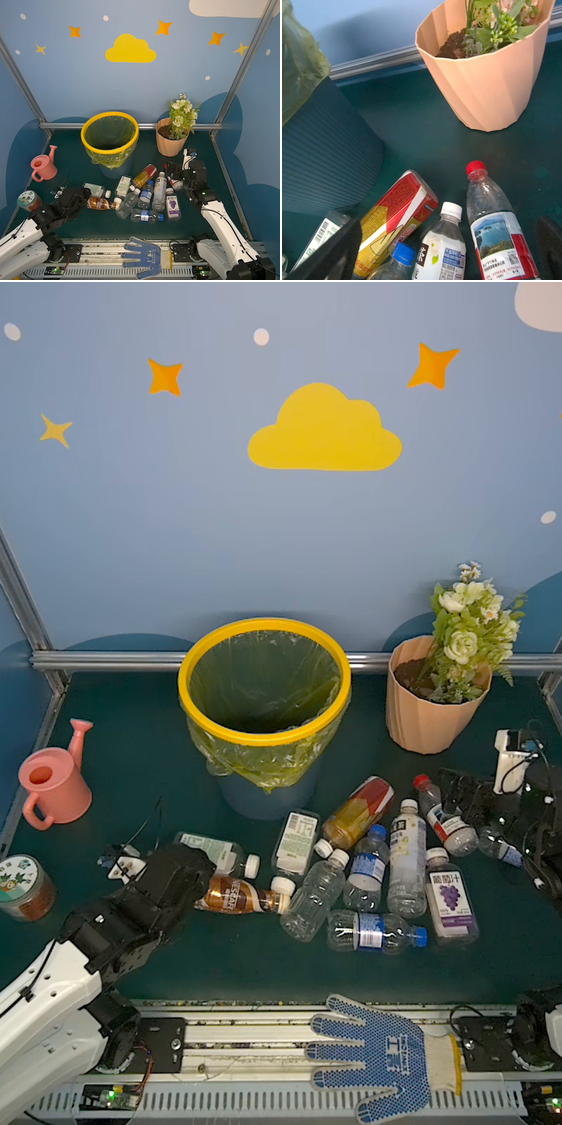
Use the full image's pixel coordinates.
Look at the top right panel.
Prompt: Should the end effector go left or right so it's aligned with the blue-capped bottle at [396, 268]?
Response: left

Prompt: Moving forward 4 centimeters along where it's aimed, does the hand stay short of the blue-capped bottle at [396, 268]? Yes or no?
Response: yes

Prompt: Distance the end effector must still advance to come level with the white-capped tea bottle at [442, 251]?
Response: About 2.6 inches, forward only.

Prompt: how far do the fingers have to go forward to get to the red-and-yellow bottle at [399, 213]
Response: Something like 4.5 inches.

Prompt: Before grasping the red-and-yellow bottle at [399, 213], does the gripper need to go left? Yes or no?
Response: yes

